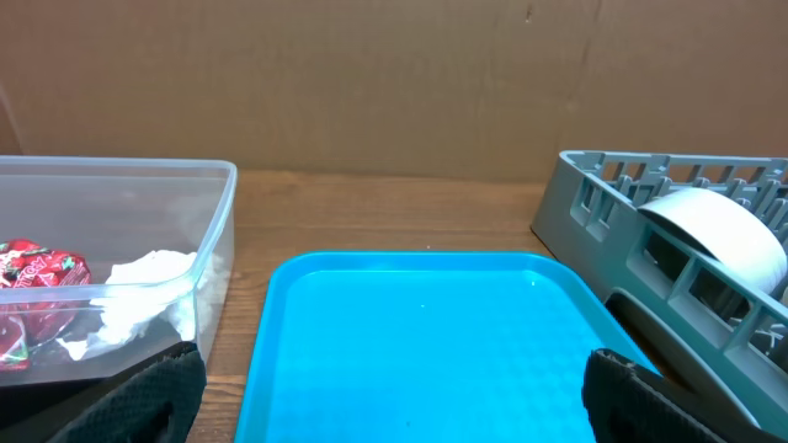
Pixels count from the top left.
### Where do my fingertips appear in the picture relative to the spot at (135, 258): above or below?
In the picture, the fingertips are below the spot at (135, 258).

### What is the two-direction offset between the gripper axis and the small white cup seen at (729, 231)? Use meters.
Go 0.25 meters to the right and 0.06 meters down.

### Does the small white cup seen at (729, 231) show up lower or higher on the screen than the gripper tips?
The small white cup seen at (729, 231) is higher in the image.

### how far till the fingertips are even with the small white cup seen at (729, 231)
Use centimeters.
Approx. 19 centimeters.

